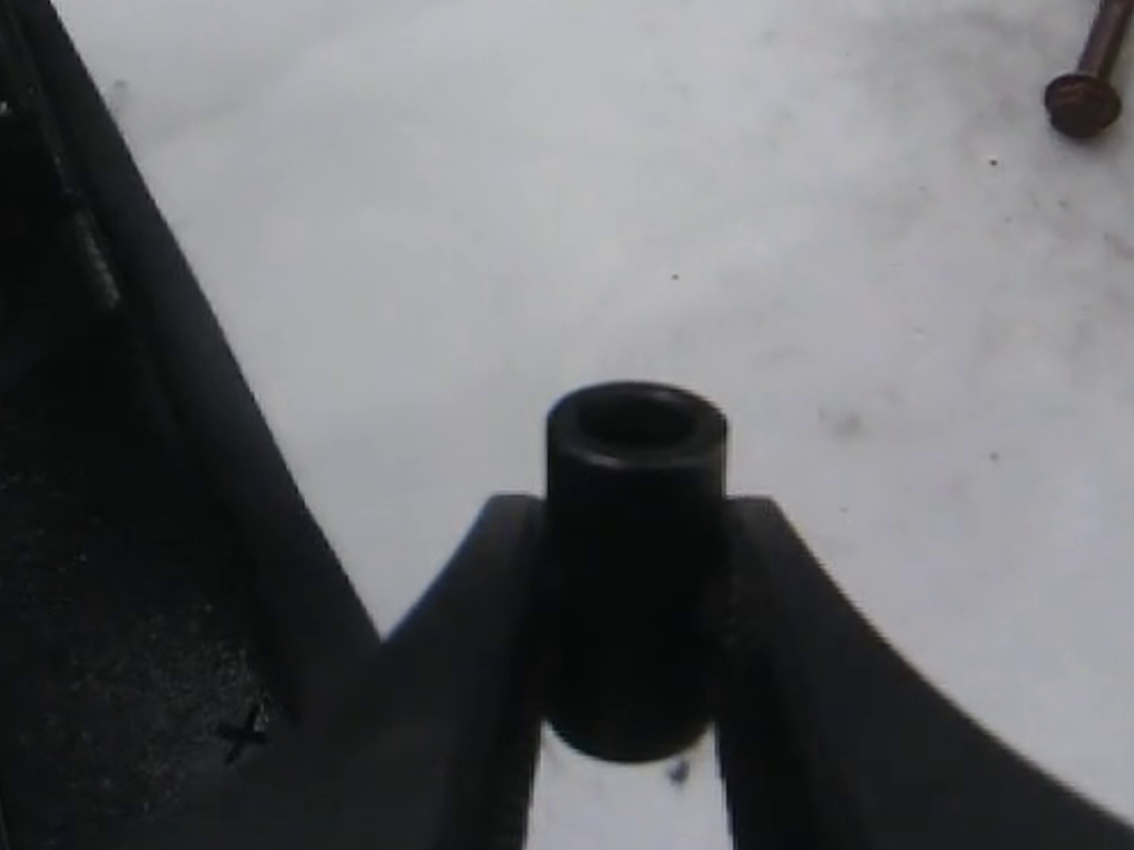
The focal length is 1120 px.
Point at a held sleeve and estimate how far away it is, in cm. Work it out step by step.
Pixel: (635, 560)
Opposite edges: (635, 383), (635, 761)
Span in the image = 761 - 383 = 378 px
Real span ≈ 3.7 cm
Depth = focal length × real span / span in the image = 1120 × 3.7 / 378 = 11.0 cm
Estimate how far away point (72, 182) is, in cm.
36.3
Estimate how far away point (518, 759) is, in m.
0.097
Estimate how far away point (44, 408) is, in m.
0.315
